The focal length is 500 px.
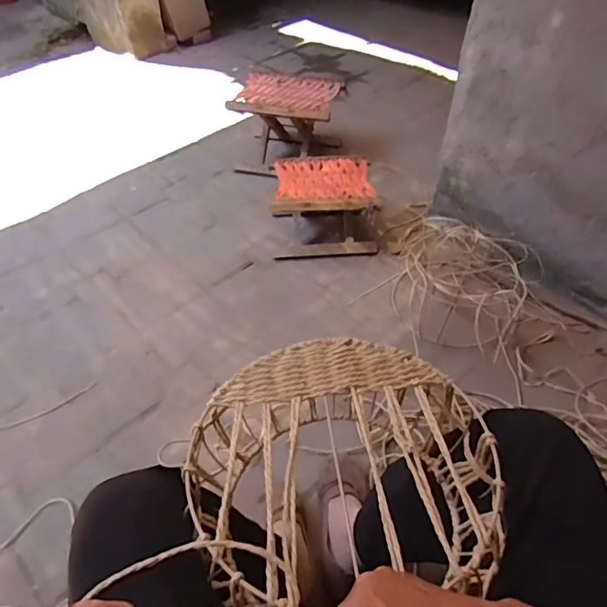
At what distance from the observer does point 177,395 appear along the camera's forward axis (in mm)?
1096

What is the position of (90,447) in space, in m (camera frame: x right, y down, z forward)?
(-0.428, 0.288, 1.004)

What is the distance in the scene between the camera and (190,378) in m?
1.126

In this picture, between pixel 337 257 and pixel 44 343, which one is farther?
pixel 337 257

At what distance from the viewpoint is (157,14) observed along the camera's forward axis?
2.362 m

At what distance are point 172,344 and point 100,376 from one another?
0.173 meters

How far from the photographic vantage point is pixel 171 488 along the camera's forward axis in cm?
46.4

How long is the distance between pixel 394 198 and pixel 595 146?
29.78 inches

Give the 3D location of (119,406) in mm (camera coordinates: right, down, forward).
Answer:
(-394, 221, 1074)

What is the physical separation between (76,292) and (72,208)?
474 mm

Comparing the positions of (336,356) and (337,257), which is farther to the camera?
(337,257)

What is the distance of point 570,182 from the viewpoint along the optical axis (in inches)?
45.78

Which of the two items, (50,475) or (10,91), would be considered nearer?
(50,475)

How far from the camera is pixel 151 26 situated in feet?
7.761

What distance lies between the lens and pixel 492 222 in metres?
1.340

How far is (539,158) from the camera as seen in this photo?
1.176 meters

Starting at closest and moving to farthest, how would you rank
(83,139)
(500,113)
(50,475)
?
(50,475), (500,113), (83,139)

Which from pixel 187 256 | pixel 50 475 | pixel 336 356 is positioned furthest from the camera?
pixel 187 256

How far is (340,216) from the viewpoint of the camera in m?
1.486

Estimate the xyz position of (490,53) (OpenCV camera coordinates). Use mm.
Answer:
(416, -555, 1113)

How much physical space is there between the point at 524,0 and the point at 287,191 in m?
0.653

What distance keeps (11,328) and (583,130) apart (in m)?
1.383

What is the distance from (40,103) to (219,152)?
0.888m
